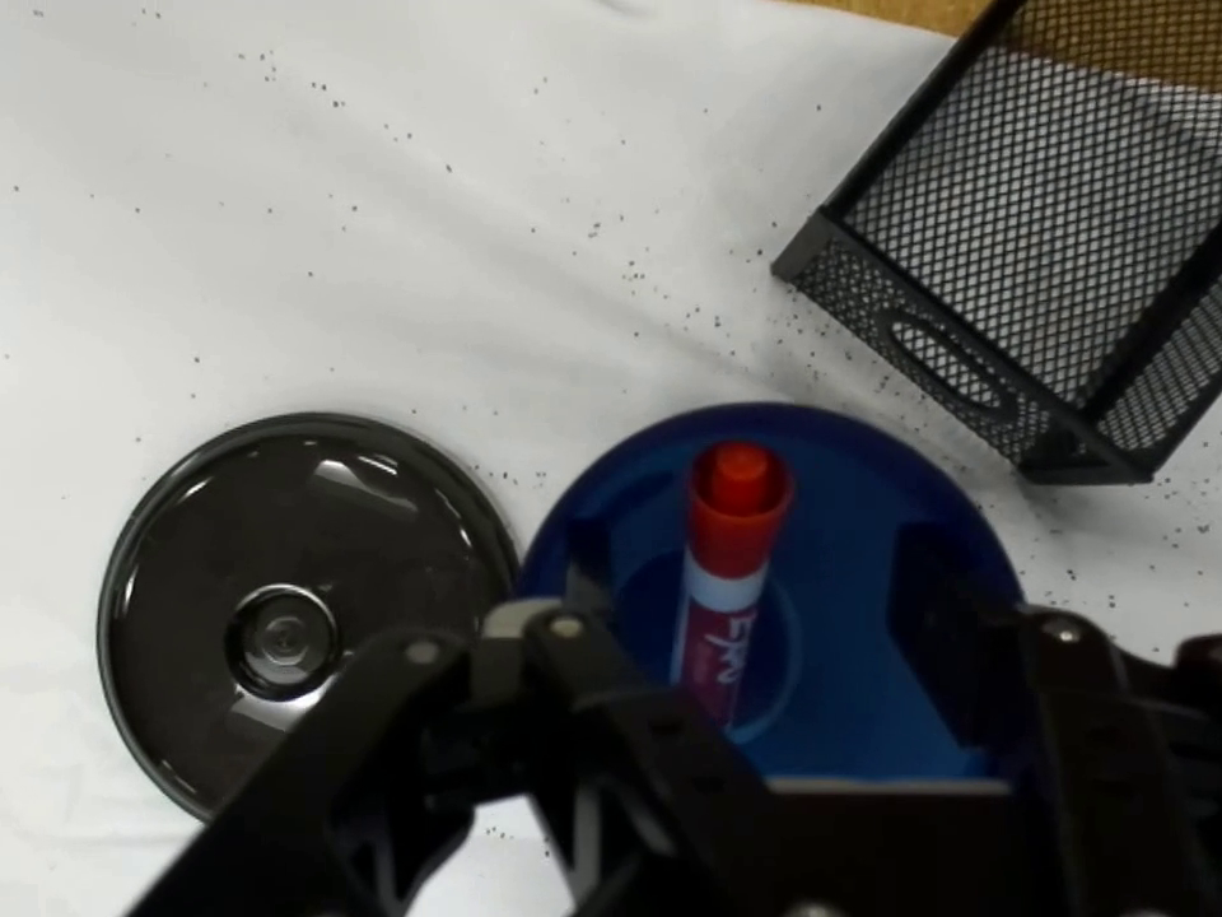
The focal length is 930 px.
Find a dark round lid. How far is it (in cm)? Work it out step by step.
Location: (316, 536)
Edges: (107, 699), (449, 462)
Apparent span = sqrt((449 - 107)^2 + (699 - 462)^2) = 416 px
Real span ≈ 11.5 cm
Distance from the camera = focal length * real span / apparent span = 930 * 11.5 / 416 = 25.7 cm
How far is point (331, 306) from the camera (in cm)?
27.0
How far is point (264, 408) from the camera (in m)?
0.27
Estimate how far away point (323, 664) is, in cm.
26.0
